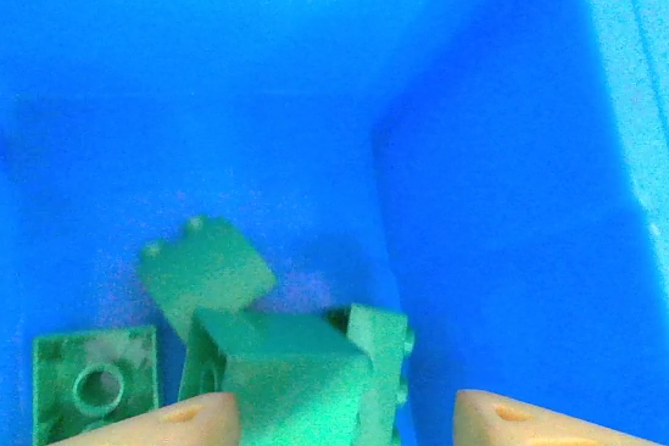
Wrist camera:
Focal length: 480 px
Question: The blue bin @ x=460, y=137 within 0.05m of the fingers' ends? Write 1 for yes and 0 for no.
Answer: 0

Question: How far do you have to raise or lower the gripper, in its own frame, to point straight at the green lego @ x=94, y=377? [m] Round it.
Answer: down 0.02m

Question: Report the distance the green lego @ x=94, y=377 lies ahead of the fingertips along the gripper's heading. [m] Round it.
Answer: 0.03m

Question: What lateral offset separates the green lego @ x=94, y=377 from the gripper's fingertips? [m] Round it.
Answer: left 0.07m

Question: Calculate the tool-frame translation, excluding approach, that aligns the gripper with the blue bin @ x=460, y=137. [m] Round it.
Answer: right 0.03m; up 0.04m

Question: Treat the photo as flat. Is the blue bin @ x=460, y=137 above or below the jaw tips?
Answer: above

